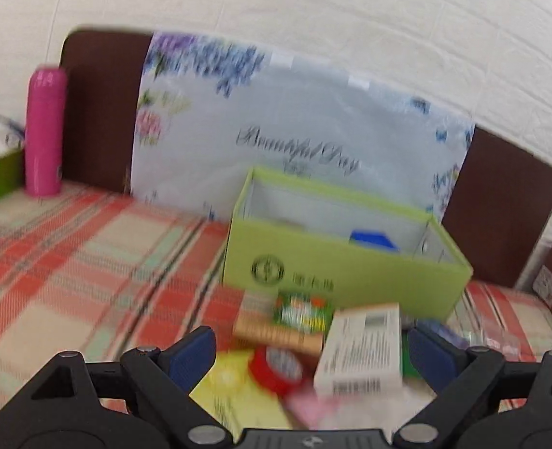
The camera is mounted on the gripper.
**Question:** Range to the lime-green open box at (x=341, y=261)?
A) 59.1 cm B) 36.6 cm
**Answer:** B

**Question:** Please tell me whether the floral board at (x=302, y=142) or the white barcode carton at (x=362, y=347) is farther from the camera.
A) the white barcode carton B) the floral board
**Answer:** B

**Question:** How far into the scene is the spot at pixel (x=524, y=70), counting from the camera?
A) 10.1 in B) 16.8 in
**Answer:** B

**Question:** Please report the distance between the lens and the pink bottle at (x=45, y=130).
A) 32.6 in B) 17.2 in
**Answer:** B

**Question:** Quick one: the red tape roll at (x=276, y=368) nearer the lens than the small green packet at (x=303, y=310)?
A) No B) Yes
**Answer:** B

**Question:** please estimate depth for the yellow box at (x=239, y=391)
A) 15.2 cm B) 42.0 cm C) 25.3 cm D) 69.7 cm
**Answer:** C

